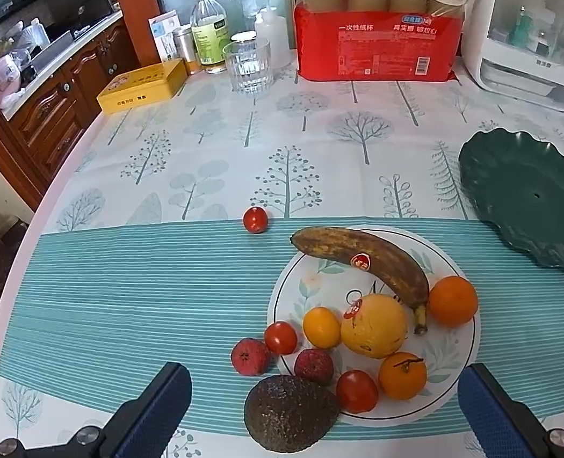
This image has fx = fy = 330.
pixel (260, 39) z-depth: 56.5 centimetres
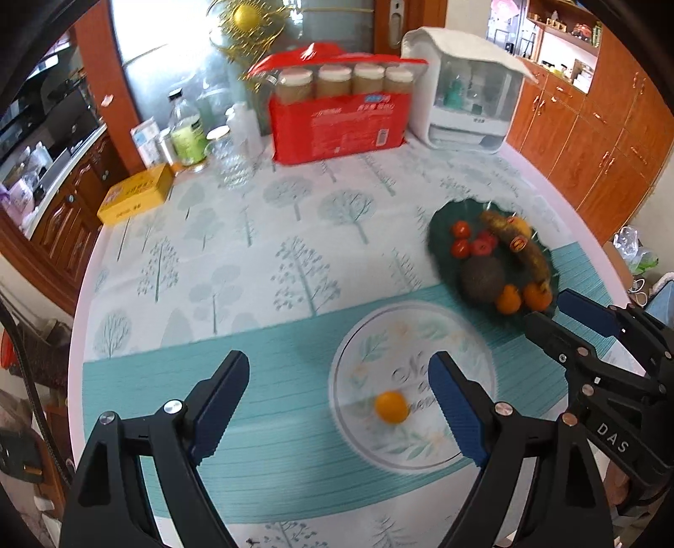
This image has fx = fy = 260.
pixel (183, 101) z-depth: 36.3 centimetres
